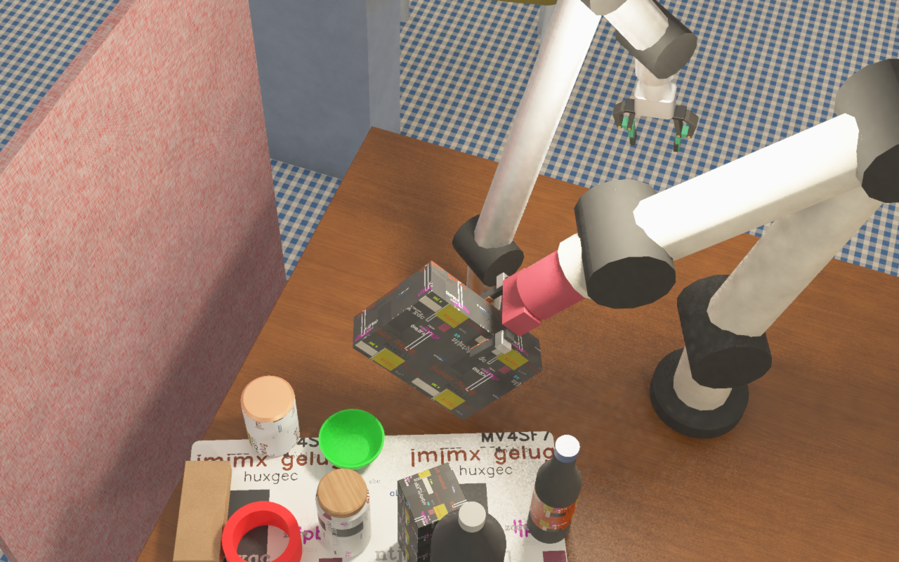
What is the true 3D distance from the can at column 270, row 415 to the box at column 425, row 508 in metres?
Approximately 0.28 m
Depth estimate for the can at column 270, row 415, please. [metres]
Approximately 1.59 m
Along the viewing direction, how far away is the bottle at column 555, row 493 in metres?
Approximately 1.50 m
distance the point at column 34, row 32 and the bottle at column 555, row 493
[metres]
Approximately 2.25 m
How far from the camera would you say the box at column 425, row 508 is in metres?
Approximately 1.44 m
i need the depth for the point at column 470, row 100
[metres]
Approximately 3.02 m
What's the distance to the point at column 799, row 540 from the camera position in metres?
Approximately 1.63 m
